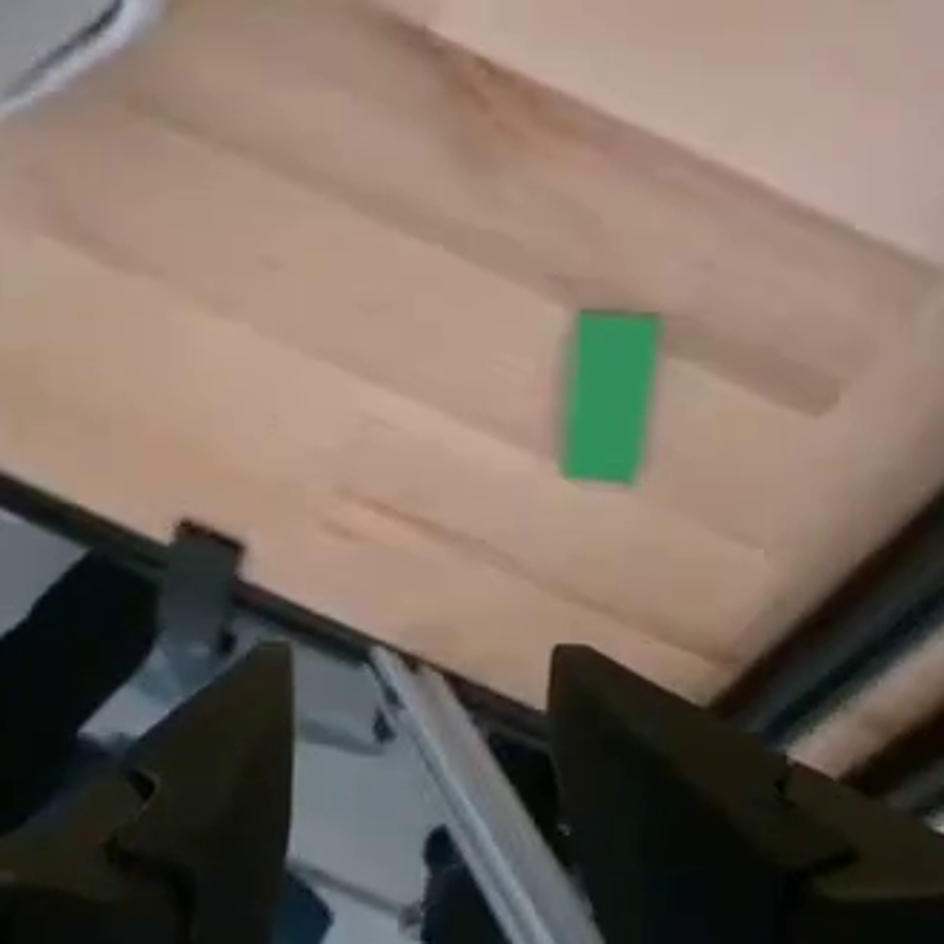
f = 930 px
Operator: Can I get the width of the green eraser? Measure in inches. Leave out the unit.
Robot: 0.8
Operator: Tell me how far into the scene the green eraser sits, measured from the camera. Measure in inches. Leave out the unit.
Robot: 9.1
